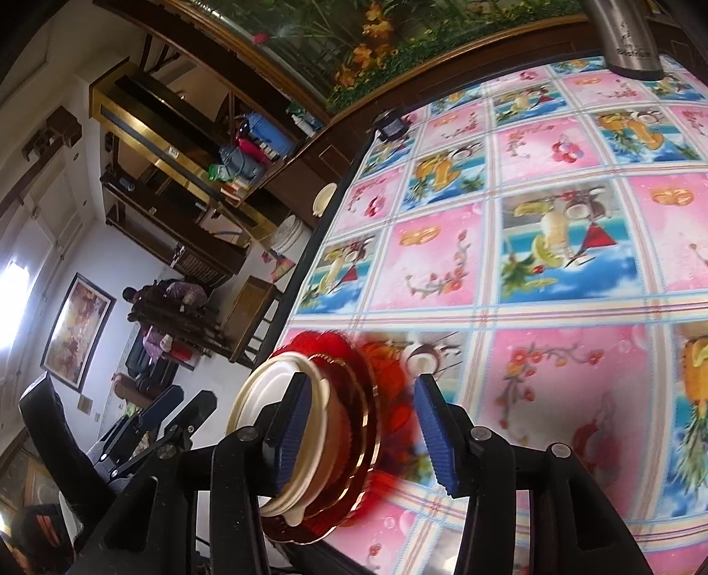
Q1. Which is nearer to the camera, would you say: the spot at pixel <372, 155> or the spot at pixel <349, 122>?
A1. The spot at pixel <372, 155>.

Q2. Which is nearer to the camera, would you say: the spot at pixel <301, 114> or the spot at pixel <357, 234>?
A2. The spot at pixel <357, 234>.

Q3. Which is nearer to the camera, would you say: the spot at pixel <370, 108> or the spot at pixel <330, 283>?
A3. The spot at pixel <330, 283>.

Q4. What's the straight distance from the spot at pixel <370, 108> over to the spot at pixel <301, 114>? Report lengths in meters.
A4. Approximately 0.404 meters.

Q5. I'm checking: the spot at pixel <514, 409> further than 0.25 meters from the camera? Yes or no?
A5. No.

